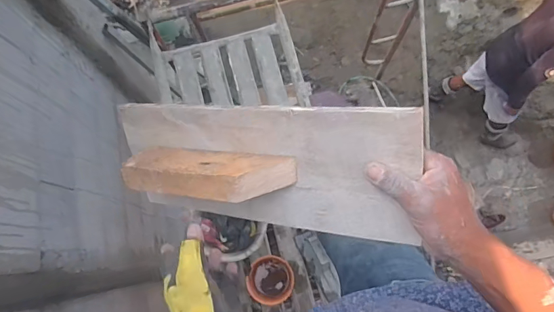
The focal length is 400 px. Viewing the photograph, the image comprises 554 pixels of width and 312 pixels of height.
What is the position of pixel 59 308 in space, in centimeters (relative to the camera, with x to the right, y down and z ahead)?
(-60.9, 42.8, 112.7)

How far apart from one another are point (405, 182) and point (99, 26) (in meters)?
1.61

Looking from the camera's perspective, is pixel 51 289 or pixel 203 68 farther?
pixel 203 68

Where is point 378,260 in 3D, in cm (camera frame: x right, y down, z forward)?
(16.3, 16.7, 64.1)

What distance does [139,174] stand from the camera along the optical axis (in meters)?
0.49

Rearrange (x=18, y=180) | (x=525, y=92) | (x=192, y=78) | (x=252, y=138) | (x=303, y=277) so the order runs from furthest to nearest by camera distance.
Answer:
(x=525, y=92) > (x=192, y=78) > (x=303, y=277) > (x=18, y=180) > (x=252, y=138)

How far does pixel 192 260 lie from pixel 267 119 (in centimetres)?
16.9

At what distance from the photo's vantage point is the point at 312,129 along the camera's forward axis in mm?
414

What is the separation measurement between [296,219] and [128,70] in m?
1.66

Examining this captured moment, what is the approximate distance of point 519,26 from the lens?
2049 mm

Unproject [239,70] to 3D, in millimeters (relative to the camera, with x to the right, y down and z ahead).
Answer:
(-139, -313, 1481)

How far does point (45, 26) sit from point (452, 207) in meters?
1.30

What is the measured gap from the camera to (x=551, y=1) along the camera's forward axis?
6.342ft

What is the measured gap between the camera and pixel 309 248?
134.2cm

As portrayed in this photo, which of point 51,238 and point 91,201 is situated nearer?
point 51,238

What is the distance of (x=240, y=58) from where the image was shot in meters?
1.49

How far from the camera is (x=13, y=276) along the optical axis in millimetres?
938

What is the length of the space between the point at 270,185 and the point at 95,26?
4.827 ft

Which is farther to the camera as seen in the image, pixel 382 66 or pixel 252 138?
pixel 382 66

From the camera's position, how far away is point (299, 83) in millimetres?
1441

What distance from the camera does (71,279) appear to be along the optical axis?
3.851ft

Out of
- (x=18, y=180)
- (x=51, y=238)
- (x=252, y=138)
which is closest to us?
(x=252, y=138)

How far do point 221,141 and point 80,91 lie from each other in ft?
3.77
